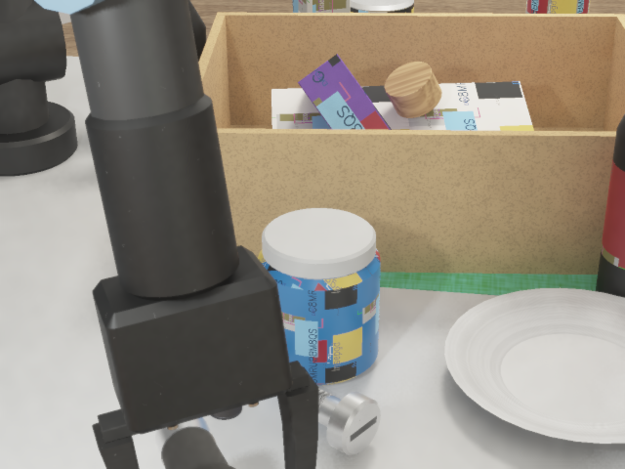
**Question:** How far off is the jar at (326, 289) from whoever took this picture (centimeters)? A rough figure will do. Reply in plain English.
**Answer:** 72cm from the camera.

**Question:** Check which of the bolt at (349, 420) and the cylinder at (413, 89) is farther from the camera. Reply in plain English.
**Answer:** It's the cylinder.

**Question:** Quick one: depth of the box at (341, 98) (centimeters)? A rough figure will do. Reply in plain English.
**Answer:** Estimated at 90cm.

**Question:** Less than 50cm from the camera: is that where the surface at (344, 17) is? (Y/N)
**Answer:** N.

**Question:** How far is the jar at (326, 289) from the cylinder at (413, 89) (centimeters)? A rough figure will do. Reply in plain English.
**Answer:** My estimate is 29cm.

**Question:** What is the depth separation between the surface at (196, 189) and the surface at (246, 226), the farther of the two (centimeters)? A rough figure will do. Reply in plain English.
**Answer:** 47cm farther.

